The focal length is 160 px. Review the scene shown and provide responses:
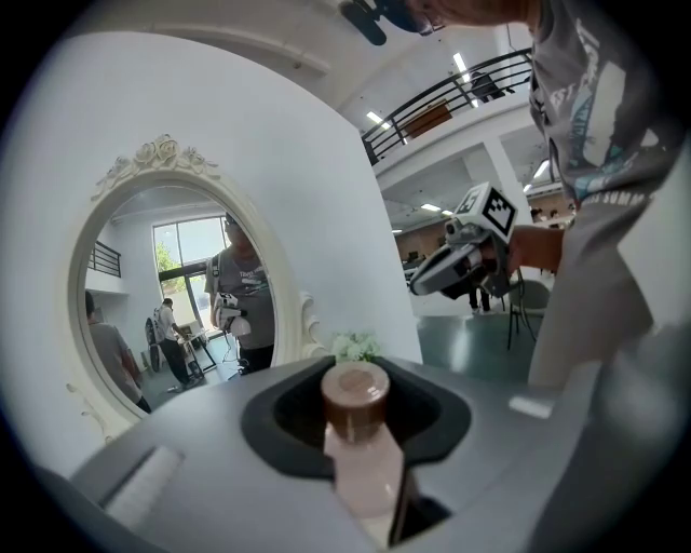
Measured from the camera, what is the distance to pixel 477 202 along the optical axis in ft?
0.603

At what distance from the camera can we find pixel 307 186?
0.506 metres

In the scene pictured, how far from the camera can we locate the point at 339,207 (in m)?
0.600

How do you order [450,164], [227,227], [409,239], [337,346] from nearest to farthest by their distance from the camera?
1. [227,227]
2. [337,346]
3. [450,164]
4. [409,239]

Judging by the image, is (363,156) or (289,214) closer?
(289,214)

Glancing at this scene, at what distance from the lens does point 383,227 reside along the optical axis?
79.9cm

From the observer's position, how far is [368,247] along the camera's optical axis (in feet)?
2.239

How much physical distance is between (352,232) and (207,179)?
0.491 meters

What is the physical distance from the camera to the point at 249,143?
0.372 meters

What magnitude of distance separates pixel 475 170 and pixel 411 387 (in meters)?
3.749

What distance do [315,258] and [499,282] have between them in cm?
44.9

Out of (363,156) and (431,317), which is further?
(431,317)

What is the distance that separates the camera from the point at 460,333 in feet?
6.549

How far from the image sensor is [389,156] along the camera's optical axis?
233.8 cm

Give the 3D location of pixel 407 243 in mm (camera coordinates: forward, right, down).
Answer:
(5421, 2059, -1111)

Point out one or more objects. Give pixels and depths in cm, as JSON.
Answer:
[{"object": "round brown cap", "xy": [355, 390], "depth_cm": 7.4}]

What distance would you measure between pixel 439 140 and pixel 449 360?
9.381 feet

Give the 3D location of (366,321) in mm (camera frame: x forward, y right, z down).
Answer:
(607, 70, 175)
